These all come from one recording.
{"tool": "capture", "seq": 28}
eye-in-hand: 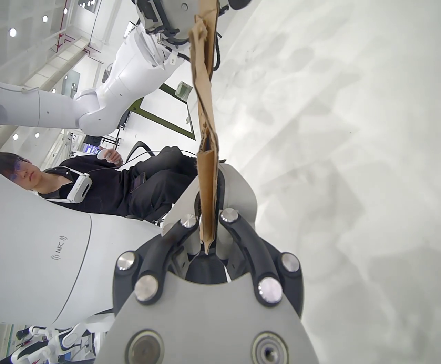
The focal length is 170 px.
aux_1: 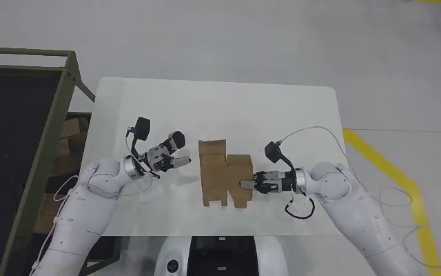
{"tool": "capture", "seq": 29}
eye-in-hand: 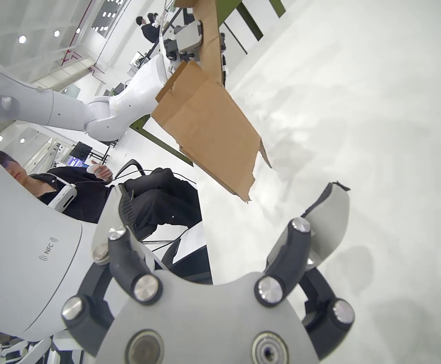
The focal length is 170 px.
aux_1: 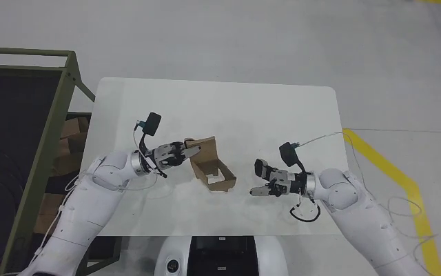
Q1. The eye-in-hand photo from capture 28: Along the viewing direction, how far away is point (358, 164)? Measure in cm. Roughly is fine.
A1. 16

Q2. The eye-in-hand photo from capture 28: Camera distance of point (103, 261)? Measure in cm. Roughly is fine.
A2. 29

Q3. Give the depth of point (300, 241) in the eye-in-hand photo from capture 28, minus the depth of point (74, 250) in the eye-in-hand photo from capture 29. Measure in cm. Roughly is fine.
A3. -9

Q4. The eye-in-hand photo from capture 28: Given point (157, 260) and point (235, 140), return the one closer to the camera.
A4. point (157, 260)

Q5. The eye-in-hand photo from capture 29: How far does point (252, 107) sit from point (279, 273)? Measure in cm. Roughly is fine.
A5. 41

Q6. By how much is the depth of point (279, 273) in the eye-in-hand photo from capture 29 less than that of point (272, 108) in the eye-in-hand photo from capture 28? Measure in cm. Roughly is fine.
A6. 21

